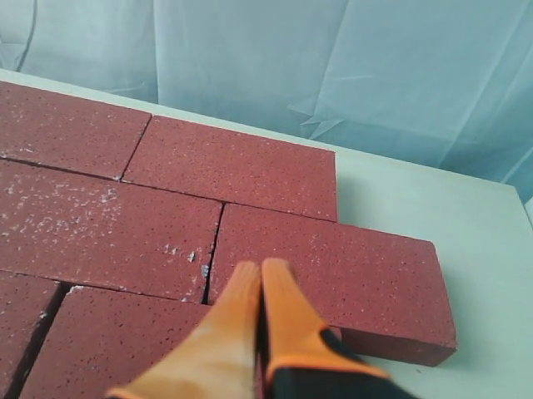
What's the span of the red brick along its longest direction? Answer in metres. Tell me briefly.
=> I'd put the red brick at 0.235 m.
Give me the range from the camera to the red brick. Answer in metres. Tell me briefly.
=> About 0.482 m from the camera.
